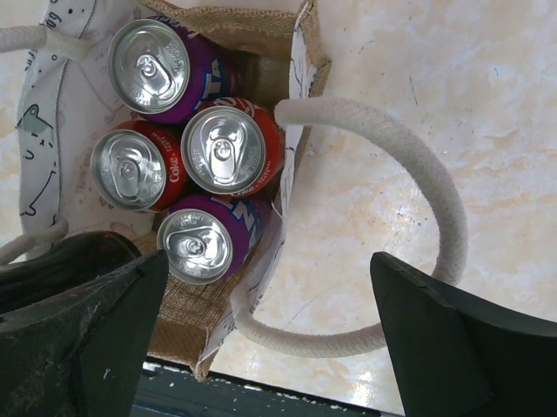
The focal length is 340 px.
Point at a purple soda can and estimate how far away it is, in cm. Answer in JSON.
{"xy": [165, 69], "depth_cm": 20.3}
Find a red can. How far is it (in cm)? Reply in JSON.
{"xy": [232, 141], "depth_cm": 20.7}
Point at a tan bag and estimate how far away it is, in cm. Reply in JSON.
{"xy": [194, 325], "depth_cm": 22.4}
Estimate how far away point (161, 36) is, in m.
0.198
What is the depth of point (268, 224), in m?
0.284
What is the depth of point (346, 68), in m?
0.295
